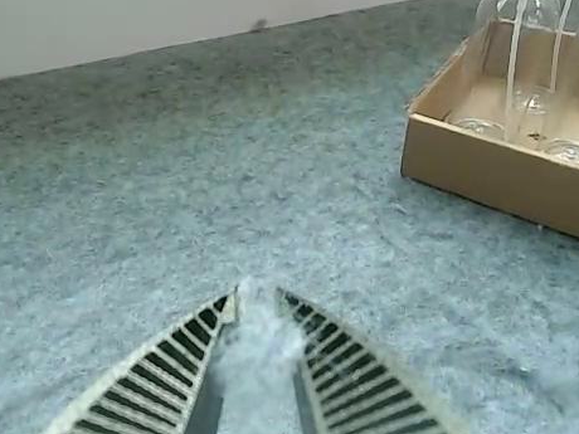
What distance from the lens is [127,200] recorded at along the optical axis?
0.313 metres

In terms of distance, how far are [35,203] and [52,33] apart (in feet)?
0.548

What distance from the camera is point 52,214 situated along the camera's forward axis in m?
0.303

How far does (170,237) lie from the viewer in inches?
11.51

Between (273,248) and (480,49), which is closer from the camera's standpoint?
(273,248)

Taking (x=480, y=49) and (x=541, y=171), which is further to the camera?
(x=480, y=49)

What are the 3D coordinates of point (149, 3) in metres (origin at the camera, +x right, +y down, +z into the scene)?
(-0.107, -0.163, 0.429)

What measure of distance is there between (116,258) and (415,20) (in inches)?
13.69

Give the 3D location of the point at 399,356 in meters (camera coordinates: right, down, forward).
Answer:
(0.046, 0.059, 0.240)

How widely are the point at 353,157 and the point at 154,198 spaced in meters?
0.121

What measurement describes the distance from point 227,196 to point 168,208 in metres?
0.033

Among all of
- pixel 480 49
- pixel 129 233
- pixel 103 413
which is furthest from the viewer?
pixel 480 49

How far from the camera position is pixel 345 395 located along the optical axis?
0.098 metres

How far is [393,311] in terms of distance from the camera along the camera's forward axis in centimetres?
25.9

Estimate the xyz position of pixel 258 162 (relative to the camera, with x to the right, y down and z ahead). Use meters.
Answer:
(-0.019, -0.033, 0.341)

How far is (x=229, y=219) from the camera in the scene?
30.3 cm

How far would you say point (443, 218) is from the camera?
0.307m

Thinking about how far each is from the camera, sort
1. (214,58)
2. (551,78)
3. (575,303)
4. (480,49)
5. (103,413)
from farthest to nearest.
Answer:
(214,58), (480,49), (551,78), (575,303), (103,413)

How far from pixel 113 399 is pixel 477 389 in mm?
173

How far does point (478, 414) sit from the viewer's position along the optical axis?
222 mm

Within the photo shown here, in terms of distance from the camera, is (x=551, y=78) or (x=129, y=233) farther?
(x=551, y=78)

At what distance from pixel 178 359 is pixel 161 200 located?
0.696 feet

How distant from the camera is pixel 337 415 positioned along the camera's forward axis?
94mm
